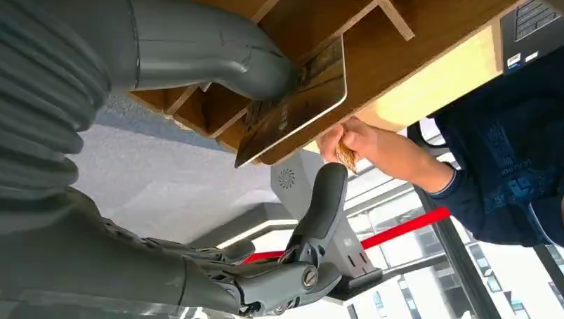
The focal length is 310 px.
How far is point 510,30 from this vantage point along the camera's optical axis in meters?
0.328

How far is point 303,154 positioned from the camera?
4.187ft

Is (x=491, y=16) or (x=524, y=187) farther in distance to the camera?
(x=524, y=187)

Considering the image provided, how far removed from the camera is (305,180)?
1195mm

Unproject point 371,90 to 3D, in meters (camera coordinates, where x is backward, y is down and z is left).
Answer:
(-0.130, -0.030, -0.038)

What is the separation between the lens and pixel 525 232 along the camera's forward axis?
0.497 metres

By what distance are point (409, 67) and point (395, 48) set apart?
0.011 m

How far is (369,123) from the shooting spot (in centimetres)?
46.3

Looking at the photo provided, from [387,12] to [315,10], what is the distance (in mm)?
29

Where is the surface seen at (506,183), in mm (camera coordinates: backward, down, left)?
(-511, 41, -386)

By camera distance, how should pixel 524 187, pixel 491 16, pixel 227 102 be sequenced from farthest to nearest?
1. pixel 524 187
2. pixel 227 102
3. pixel 491 16

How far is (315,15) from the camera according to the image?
0.123m

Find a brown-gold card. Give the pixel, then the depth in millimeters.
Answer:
(296,106), 110 millimeters

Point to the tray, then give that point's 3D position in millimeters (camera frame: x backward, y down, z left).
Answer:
(416, 43), at (-118, -45, -53)

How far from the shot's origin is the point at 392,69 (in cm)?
12.4

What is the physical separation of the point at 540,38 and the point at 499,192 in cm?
26.7

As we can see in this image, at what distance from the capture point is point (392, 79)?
124 mm

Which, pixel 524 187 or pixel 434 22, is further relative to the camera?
pixel 524 187

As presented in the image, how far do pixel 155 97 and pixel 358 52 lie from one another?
0.096 meters
